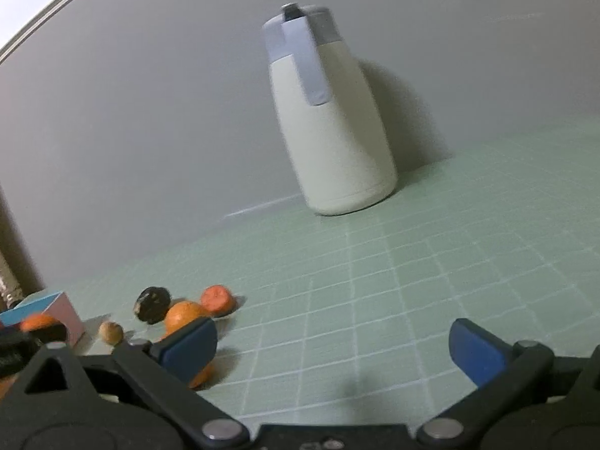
**If a robot wrongly reported which side of the dark fruit at pixel (151, 305) the white thermos jug is on, what did it report, right or left?**
left

**Always grabbing the rightmost remaining item in view, which of the dark fruit at pixel (151, 305) or the white thermos jug gets picked second?**
the dark fruit

